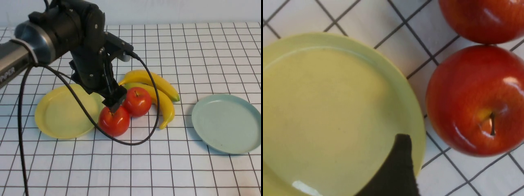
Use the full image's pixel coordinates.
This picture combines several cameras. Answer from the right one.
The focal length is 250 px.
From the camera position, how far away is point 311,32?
0.670 feet

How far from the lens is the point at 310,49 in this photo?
21.9 cm

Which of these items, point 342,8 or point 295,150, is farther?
point 295,150

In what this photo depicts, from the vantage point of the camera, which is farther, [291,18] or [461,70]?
[291,18]

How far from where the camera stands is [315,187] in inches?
9.98

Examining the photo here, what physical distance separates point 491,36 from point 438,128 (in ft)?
0.228

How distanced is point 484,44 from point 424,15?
0.064m

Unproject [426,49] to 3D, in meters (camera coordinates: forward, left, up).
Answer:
(0.220, -0.031, 0.048)

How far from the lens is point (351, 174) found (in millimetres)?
248

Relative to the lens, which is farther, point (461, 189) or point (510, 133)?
point (461, 189)

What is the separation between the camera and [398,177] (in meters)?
0.075

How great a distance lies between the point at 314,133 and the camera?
240 millimetres

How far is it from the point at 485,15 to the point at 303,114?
17.6cm

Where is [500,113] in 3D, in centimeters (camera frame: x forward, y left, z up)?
(15.7, -6.8, -0.6)

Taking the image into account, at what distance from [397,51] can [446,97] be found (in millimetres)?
81

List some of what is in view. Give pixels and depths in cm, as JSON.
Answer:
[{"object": "back apple", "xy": [483, 16], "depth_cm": 15.1}]

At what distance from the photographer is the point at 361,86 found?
0.743 feet

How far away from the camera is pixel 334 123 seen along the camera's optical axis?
23.7 centimetres
